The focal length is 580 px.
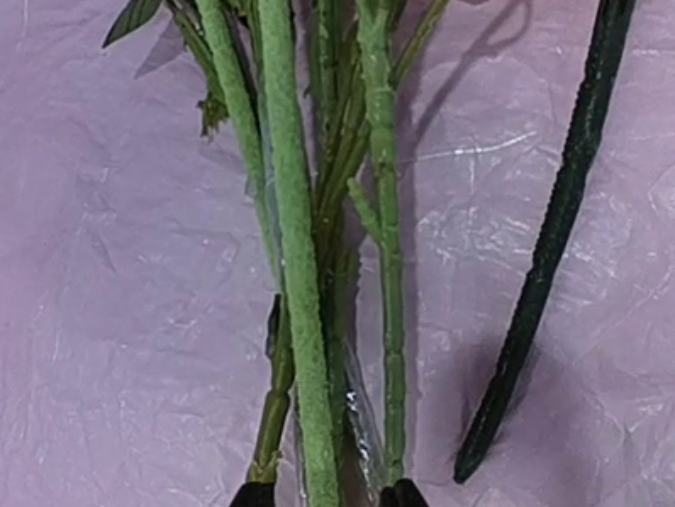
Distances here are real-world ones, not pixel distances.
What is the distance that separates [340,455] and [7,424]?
12.7cm

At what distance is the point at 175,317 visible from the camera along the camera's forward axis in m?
0.166

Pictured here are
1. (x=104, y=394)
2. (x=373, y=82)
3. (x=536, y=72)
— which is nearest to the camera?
(x=373, y=82)

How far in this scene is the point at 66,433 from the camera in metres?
0.173

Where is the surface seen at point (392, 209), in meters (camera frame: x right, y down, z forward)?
(0.013, -0.011, 0.138)

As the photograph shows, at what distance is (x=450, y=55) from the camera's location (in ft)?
0.514

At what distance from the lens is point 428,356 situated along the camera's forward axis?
0.489ft

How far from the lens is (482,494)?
0.140m

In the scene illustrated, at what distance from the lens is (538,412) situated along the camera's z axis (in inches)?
5.46

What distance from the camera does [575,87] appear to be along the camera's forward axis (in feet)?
0.480

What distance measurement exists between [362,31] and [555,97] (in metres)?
0.060

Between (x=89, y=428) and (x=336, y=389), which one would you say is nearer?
(x=336, y=389)

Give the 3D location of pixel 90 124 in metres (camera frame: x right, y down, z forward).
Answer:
(-0.086, -0.044, 0.185)

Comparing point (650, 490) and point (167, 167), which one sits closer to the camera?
point (650, 490)

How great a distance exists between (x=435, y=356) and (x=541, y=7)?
0.341ft

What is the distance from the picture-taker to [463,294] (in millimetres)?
148

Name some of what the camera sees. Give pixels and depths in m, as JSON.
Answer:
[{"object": "dark stem", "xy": [563, 212], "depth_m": 0.134}, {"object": "flowers", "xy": [284, 111], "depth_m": 0.123}]

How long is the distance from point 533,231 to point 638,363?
45 mm
